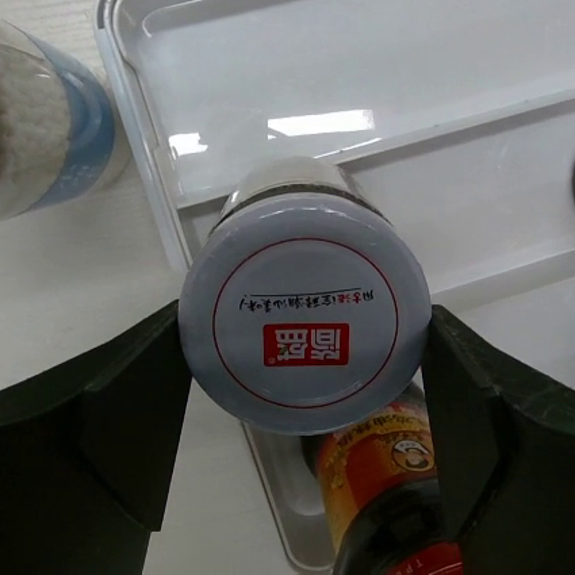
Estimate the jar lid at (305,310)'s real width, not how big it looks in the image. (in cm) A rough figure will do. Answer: For the jar lid at (305,310), the width is 6 centimeters.
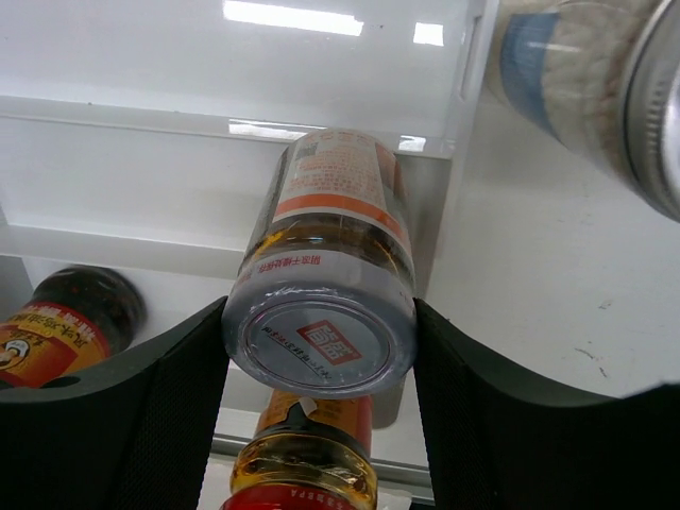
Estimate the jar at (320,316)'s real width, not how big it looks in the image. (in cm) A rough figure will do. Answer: For the jar at (320,316), the width is 5 centimeters.
